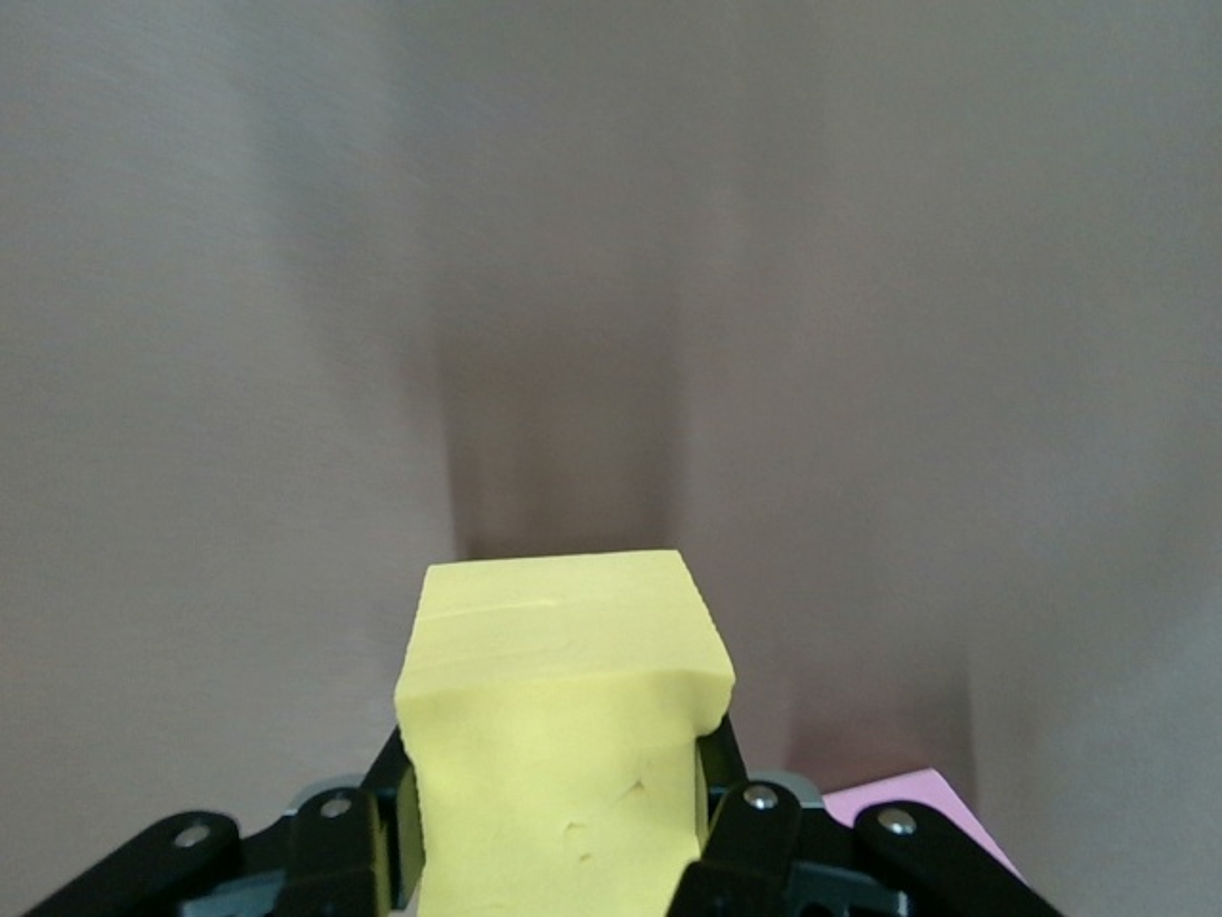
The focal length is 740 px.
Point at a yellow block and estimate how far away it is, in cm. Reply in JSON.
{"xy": [562, 682], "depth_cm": 12.3}
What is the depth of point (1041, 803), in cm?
27.7
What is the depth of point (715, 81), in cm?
19.4
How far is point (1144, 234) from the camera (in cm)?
22.8
